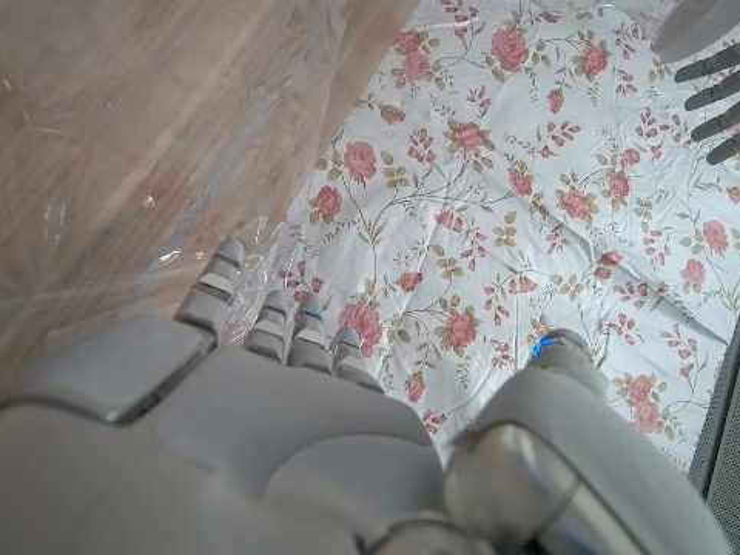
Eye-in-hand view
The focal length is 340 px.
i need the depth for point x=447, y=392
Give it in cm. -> 58 cm
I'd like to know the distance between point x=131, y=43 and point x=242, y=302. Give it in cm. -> 43 cm
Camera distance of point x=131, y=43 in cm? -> 15 cm
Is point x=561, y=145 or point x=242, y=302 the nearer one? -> point x=242, y=302
